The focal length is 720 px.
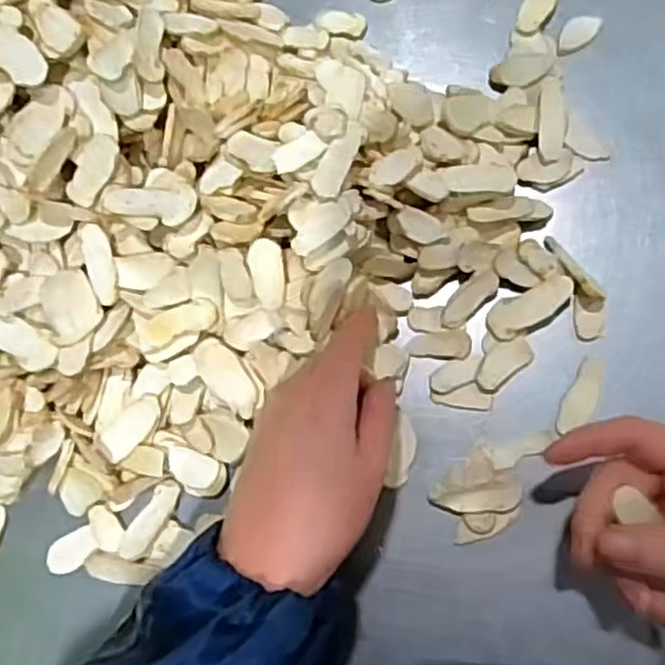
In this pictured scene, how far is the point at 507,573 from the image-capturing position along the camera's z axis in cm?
38.2

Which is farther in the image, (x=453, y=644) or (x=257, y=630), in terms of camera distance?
(x=453, y=644)

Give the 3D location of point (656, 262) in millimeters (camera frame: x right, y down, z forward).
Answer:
(181, -39, 390)

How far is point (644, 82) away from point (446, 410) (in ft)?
0.739

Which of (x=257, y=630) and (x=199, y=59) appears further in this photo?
(x=199, y=59)

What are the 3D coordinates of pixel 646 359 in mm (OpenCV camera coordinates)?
(171, 14, 382)

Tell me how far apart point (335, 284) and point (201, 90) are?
0.147 metres

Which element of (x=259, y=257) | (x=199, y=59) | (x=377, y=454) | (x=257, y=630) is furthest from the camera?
(x=199, y=59)

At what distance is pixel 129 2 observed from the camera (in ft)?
1.312

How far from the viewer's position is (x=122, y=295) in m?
0.404

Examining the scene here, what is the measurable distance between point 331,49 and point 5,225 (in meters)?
0.206

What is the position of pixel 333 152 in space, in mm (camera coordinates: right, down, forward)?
(1, -89, 357)

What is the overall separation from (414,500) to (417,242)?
0.465 feet

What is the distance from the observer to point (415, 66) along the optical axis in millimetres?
426

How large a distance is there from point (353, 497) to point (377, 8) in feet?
0.964

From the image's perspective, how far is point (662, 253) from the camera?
390 mm

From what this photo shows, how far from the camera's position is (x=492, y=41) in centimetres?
42.1

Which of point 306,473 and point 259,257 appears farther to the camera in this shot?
point 259,257

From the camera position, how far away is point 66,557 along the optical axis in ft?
1.380

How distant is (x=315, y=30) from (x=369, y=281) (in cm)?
16.2

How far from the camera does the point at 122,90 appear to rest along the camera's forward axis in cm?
39.3

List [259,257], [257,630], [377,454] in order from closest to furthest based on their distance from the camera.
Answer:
[257,630], [377,454], [259,257]

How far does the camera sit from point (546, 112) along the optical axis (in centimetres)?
39.6
